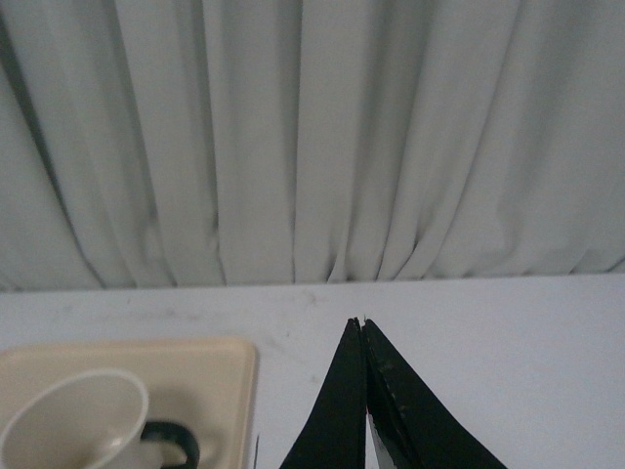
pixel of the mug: x=73, y=421
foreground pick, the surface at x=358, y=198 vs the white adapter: white adapter not visible
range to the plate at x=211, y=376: 16.8 in
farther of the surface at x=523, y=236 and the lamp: lamp not found
